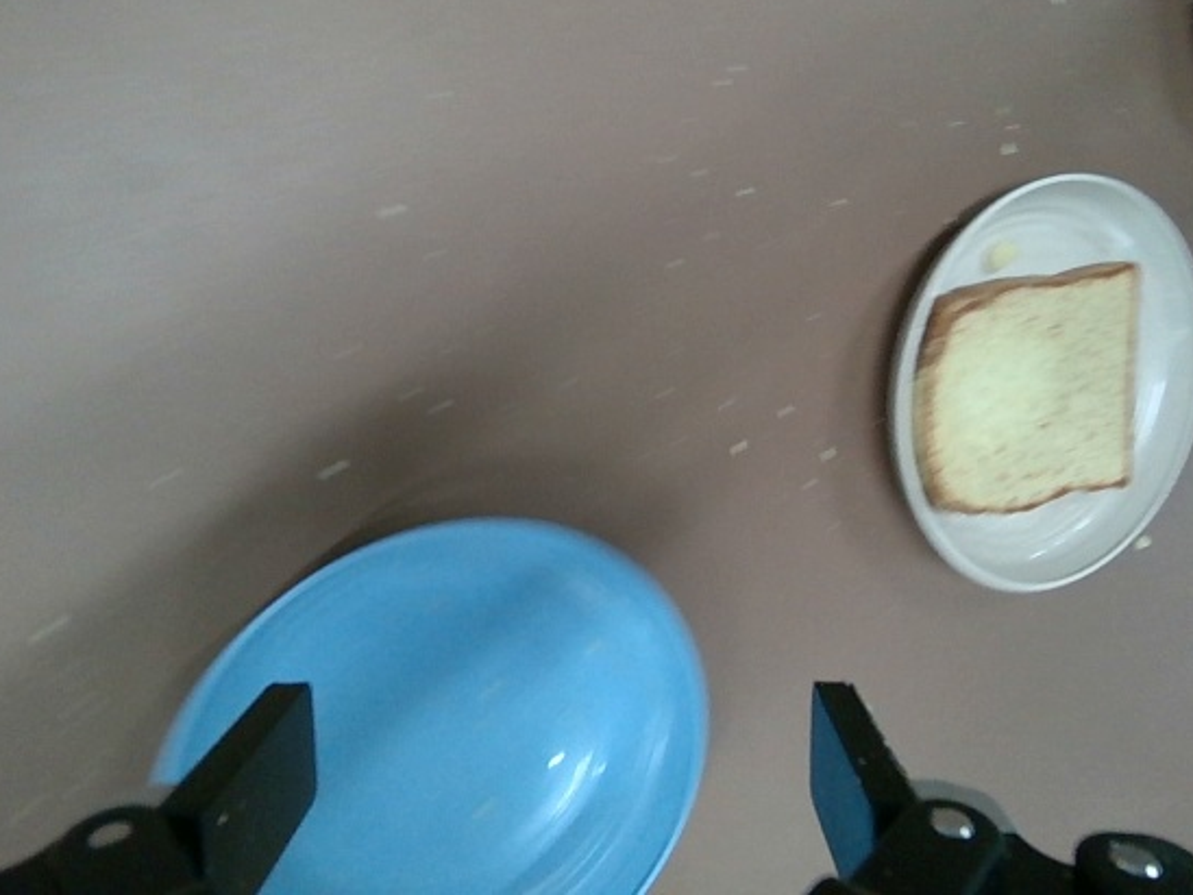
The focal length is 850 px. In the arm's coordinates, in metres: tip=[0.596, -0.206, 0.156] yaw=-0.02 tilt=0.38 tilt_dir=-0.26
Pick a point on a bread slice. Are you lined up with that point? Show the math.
Bread slice: pixel (1026, 371)
Going straight down, the gripper lands at: (431, 479)
Error right in the picture ≈ 0.277 m
Error up in the picture ≈ 0.022 m
Picture right, in the arm's axes = (cos(yaw), sin(yaw)) = (cos(-0.02), sin(-0.02)) = (1.000, -0.020)
Picture up, in the arm's axes = (-sin(yaw), cos(yaw)) = (0.020, 1.000)
Move = error right × picture right + error up × picture up = 0.277 × (1.000, -0.020) + 0.022 × (0.020, 1.000) = (0.277, 0.016) m
Goal = tip + move = (0.596, -0.206) + (0.277, 0.016) = (0.873, -0.190) m
Length of the move = √(0.277² + 0.016²) = 0.277 m
Lined up (within 0.02 m)? 0.277 ≥ 0.02, so no
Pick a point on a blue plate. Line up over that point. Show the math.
Blue plate: pixel (503, 676)
Going straight down, the gripper lands at: (431, 479)
Error right in the picture ≈ 0.023 m
Error up in the picture ≈ -0.081 m
Picture right, in the arm's axes = (cos(yaw), sin(yaw)) = (cos(-0.02), sin(-0.02)) = (1.000, -0.020)
Picture up, in the arm's axes = (-sin(yaw), cos(yaw)) = (0.020, 1.000)
Move = error right × picture right + error up × picture up = 0.023 × (1.000, -0.020) + (-0.081) × (0.020, 1.000) = (0.021, -0.081) m
Goal = tip + move = (0.596, -0.206) + (0.021, -0.081) = (0.617, -0.287) m
Length of the move = √(0.021² + (-0.081)²) = 0.084 m
Already lined up (within 0.02 m)? 0.084 ≥ 0.02, so no
